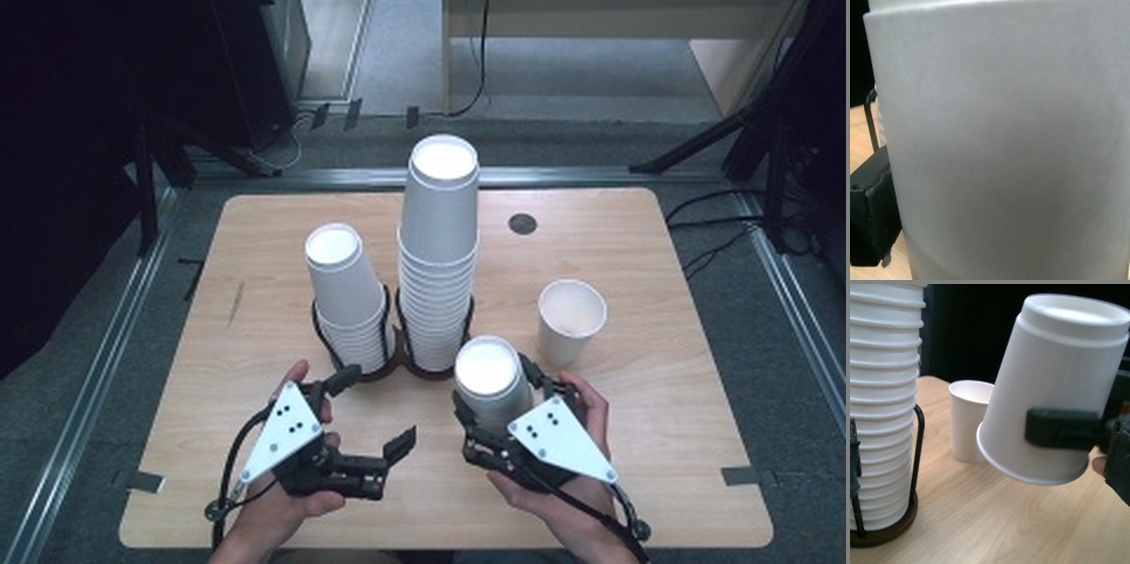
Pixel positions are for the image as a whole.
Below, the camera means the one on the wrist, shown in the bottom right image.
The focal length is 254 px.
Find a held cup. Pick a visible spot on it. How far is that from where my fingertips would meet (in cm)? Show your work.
Where the fingertips would meet: pixel (977, 441), depth: about 11.4 cm
Held cup: pixel (1059, 389), depth: about 14.4 cm
Ahead = object depth - fingertip depth = 14.4 - 11.4 = 3.0 cm
Right of the fingertips: about 4.9 cm
Down from the fingertips: about -2.7 cm
Total distance = sqrt(ahead^2 + right^2 + down^2) = sqrt(3.0^2 + 4.9^2 + (-2.7)^2) = 6.3 cm
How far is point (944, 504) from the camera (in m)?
0.313
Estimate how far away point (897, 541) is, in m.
0.262
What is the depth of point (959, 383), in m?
0.394
